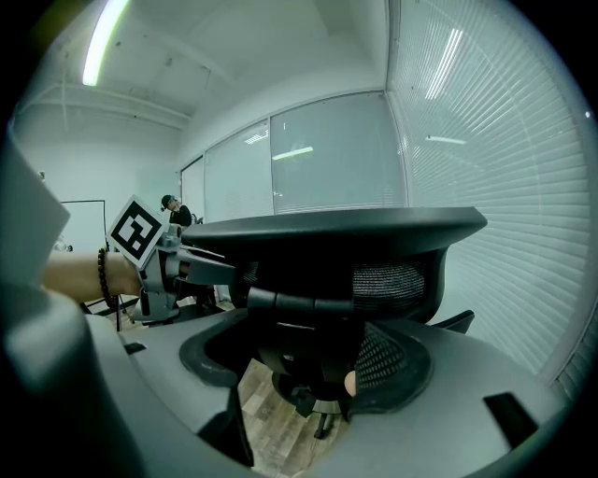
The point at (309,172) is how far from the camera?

1.32 m.

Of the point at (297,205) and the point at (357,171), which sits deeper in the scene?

The point at (297,205).

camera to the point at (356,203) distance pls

1.19 m.

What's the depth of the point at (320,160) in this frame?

1.26 m.

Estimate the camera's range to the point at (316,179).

1.30 m.

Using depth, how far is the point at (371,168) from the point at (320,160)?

0.48 m.

